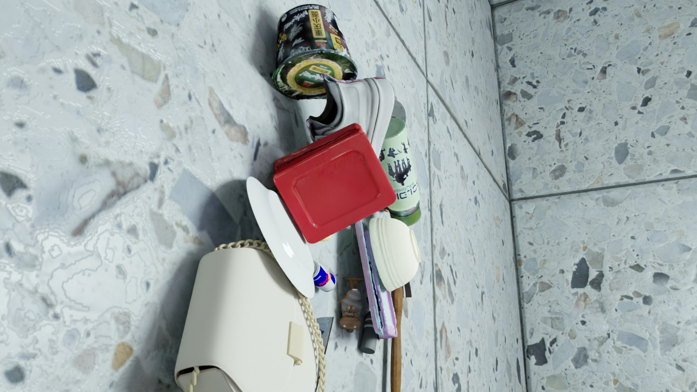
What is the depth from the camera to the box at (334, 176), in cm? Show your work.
Edges: (285, 206), (379, 160)
True size across the view ≈ 15.9 cm
Apparent size = √((379 - 285)² + (206 - 160)²) = 105 px
Focal length ≈ 500 px
Depth = focal length × true size / apparent size = 500 × 15.9 / 105 = 75.7 cm
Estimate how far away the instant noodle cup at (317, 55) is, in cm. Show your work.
Edges: (314, 4), (314, 98)
True size across the view ≈ 15.7 cm
Apparent size = 98 - 4 = 94 px
Depth = focal length × true size / apparent size = 500 × 15.7 / 94 = 83.5 cm
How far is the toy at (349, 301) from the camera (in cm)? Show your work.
Edges: (351, 277), (350, 332)
True size across the view ≈ 10.1 cm
Apparent size = √((351 - 350)² + (332 - 277)²) = 55 px
Depth = focal length × true size / apparent size = 500 × 10.1 / 55 = 91.8 cm
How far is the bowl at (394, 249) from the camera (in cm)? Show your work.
Edges: (374, 217), (394, 290)
True size across the view ≈ 15.0 cm
Apparent size = √((394 - 374)² + (290 - 217)²) = 76 px
Depth = focal length × true size / apparent size = 500 × 15.0 / 76 = 98.7 cm
